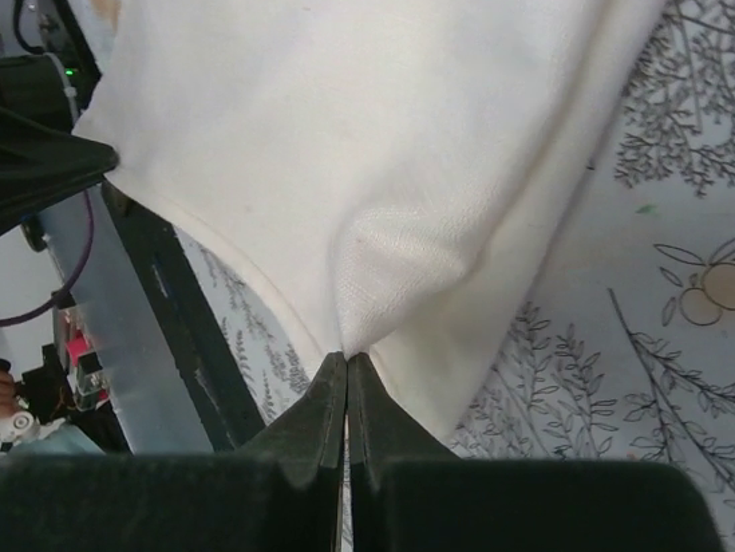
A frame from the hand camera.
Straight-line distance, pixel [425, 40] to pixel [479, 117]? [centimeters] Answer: 2.9
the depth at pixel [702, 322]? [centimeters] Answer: 11.6
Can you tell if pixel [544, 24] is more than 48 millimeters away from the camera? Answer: Yes
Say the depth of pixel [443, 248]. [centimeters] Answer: 14.6
